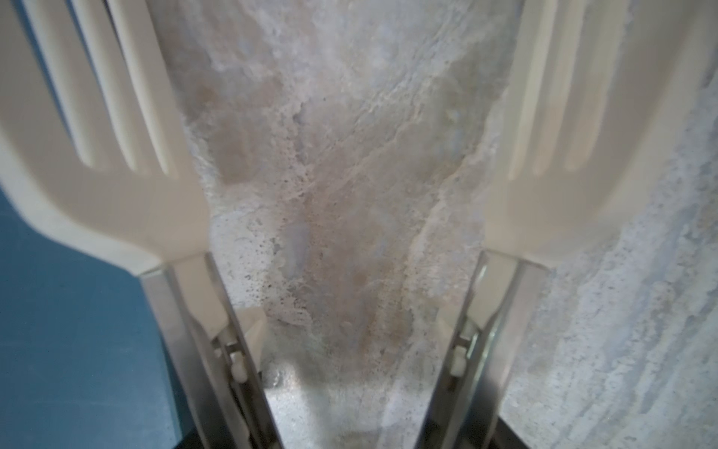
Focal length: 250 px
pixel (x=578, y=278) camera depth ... 9.8 cm
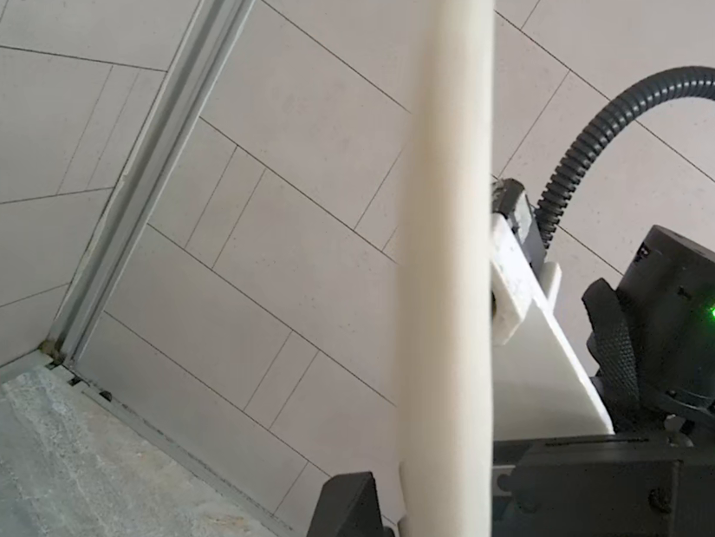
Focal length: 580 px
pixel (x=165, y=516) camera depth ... 60.5 cm
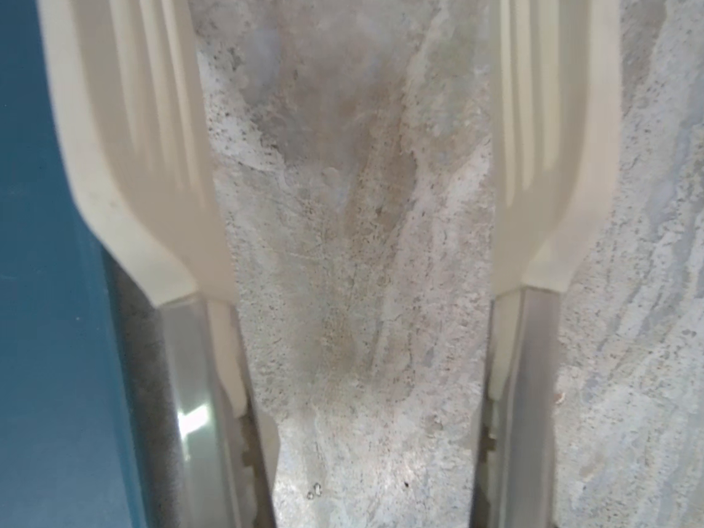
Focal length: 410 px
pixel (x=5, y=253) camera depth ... 11.0 cm
